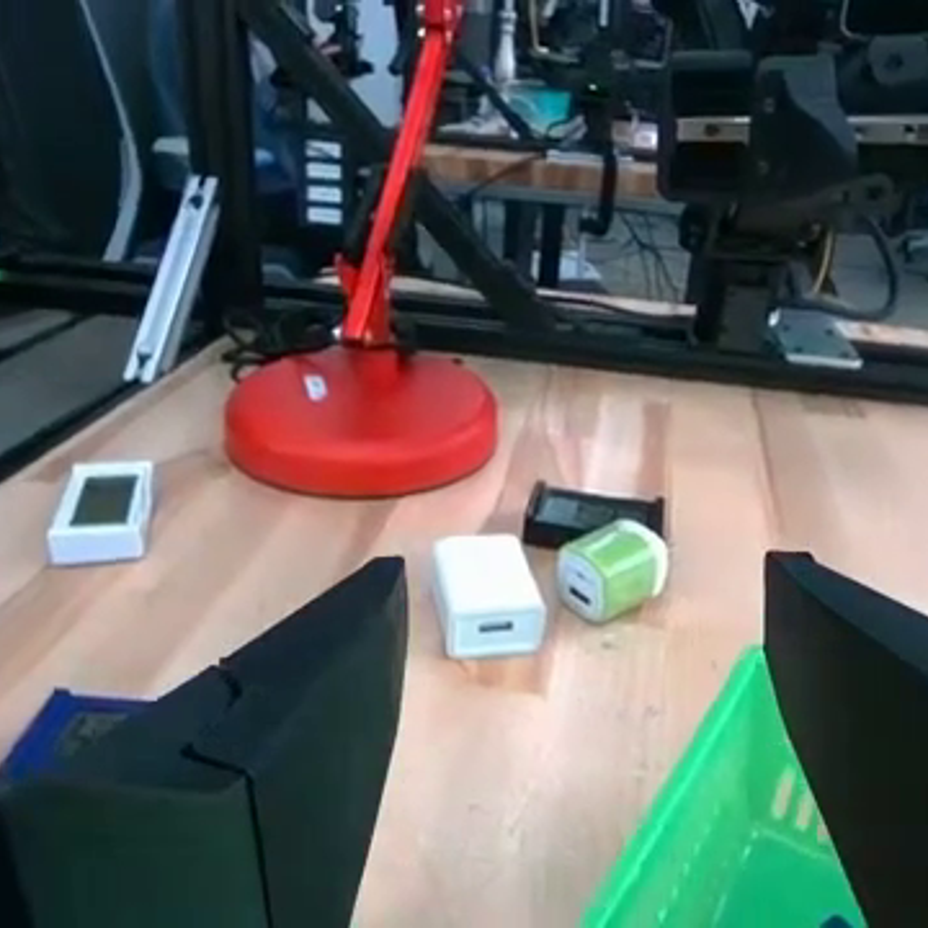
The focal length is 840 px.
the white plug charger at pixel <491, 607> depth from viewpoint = 30.3 centimeters.
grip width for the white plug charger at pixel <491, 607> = 3.8 centimeters.
